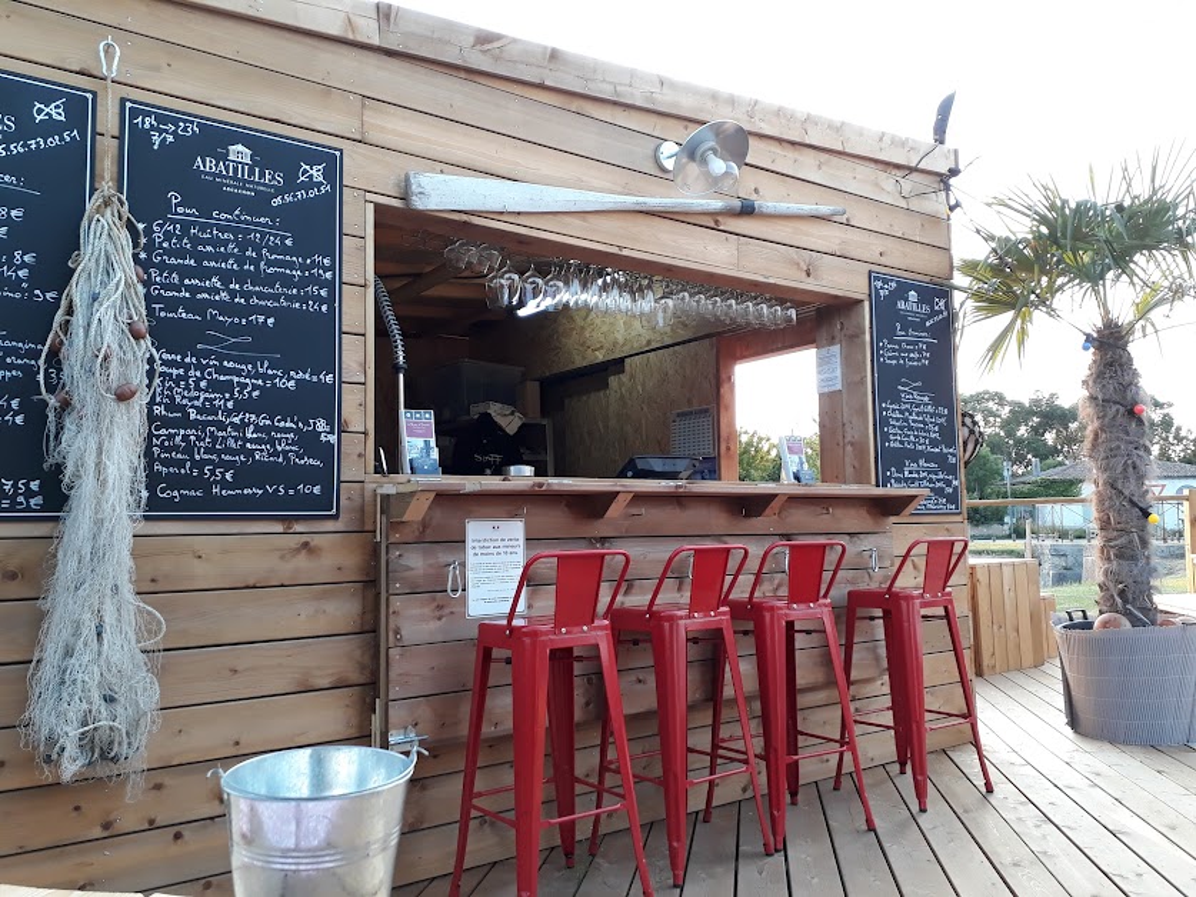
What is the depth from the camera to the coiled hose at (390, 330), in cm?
304.3
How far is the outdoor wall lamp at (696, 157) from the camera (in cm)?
341.9
